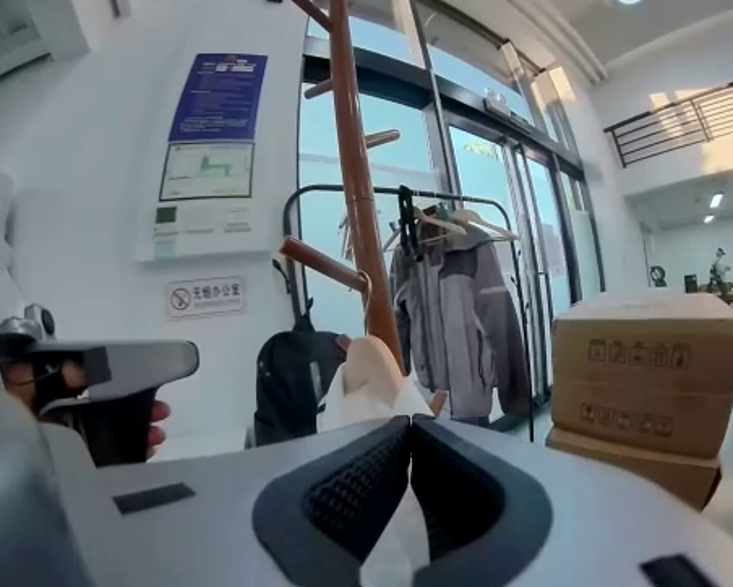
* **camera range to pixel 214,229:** 27.4 inches
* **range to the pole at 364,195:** 10.0 inches
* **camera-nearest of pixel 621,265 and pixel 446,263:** Pixel 446,263
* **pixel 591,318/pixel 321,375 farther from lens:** Pixel 321,375
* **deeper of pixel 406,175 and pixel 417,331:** Pixel 406,175
